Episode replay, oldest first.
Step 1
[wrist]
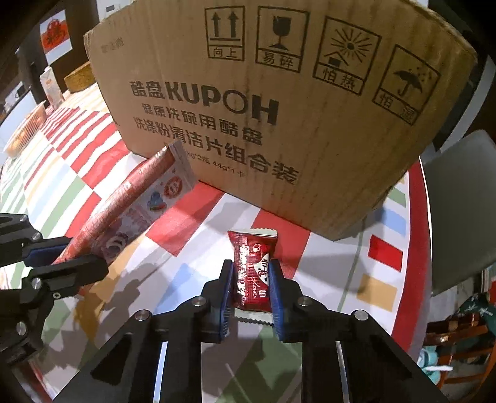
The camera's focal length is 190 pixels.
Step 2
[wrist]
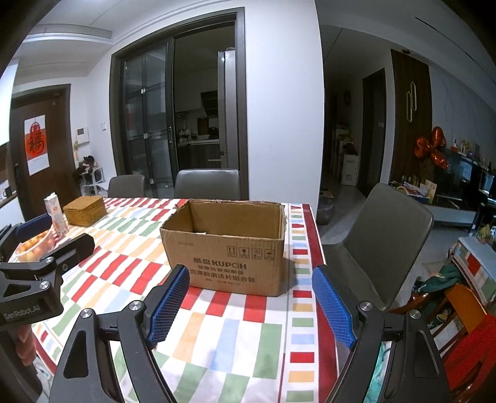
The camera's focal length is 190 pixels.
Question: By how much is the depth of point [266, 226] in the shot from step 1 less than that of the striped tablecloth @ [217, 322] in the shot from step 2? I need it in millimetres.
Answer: 169

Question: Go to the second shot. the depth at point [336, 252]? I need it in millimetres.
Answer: 852

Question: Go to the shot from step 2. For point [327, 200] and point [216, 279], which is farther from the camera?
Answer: point [327, 200]

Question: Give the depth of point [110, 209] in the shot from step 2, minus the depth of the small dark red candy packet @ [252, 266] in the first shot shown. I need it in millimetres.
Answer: 685

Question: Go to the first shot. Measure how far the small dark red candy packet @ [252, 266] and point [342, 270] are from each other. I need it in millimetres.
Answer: 70

